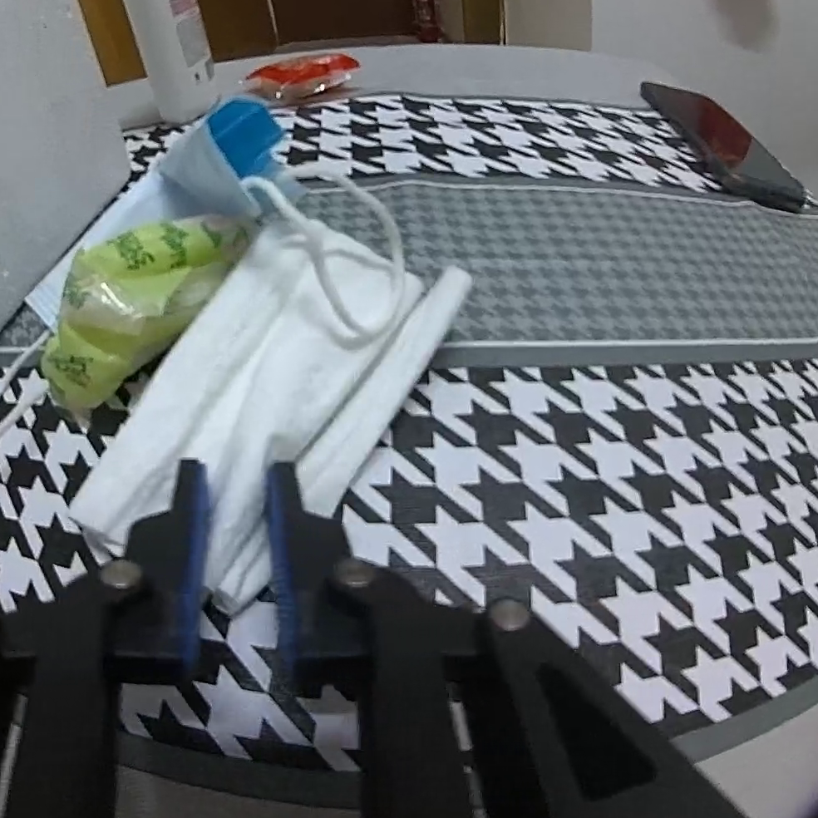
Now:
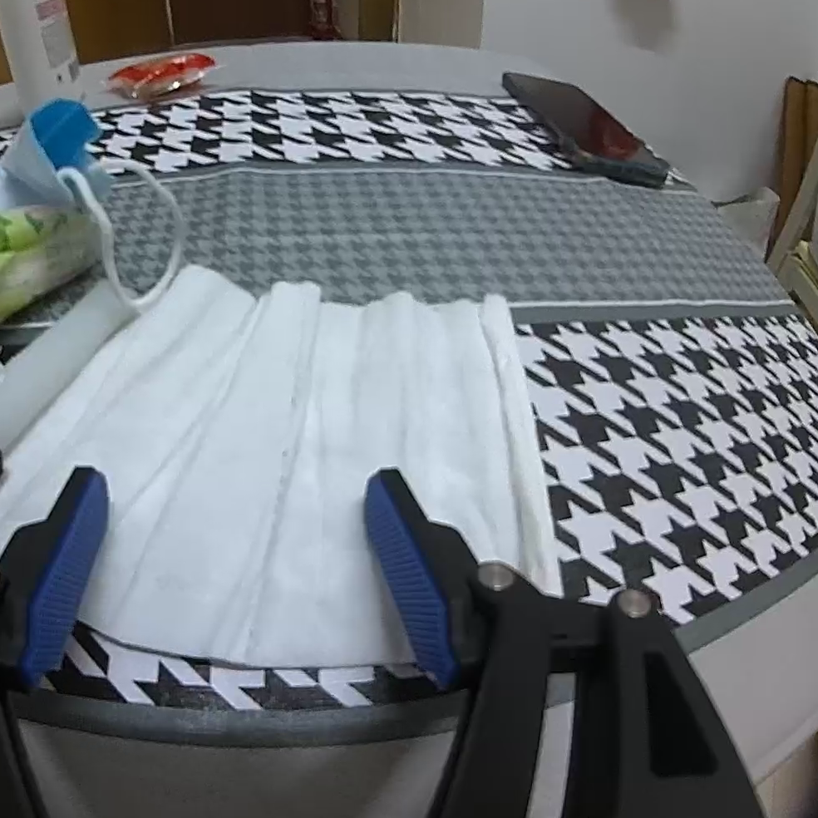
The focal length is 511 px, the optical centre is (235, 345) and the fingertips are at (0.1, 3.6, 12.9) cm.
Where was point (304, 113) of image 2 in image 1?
[461, 122]
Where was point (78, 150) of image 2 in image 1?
[260, 156]
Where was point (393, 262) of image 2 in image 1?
[582, 292]
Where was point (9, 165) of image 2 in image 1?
[168, 168]
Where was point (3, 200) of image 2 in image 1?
[161, 207]
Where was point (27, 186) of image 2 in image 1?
[189, 193]
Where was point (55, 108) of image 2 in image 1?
[231, 109]
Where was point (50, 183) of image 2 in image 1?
[226, 191]
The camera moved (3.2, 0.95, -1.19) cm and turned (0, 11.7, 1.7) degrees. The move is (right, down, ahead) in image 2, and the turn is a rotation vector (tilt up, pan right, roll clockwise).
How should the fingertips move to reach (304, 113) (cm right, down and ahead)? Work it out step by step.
Same point in image 1: (461, 122)
Lens distortion: too large to triangulate
Depth ≈ 30.3 cm
Right of the camera ≈ 4.5 cm
Down from the camera ≈ -14.9 cm
Offset = (right, down, depth) − fingertips = (4.5, -14.9, 30.3) − (0.1, 3.6, 12.9) = (4.4, -18.5, 17.4) cm
Between the fingers? no
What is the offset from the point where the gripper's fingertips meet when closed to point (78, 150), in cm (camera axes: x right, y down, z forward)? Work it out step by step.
Same point in image 1: (260, 156)
Lens distortion: too large to triangulate
Depth ≈ 15.8 cm
Right of the camera ≈ -5.3 cm
Down from the camera ≈ -6.6 cm
Offset = (right, down, depth) − fingertips = (-5.3, -6.6, 15.8) − (0.1, 3.6, 12.9) = (-5.4, -10.2, 2.9) cm
Between the fingers? no
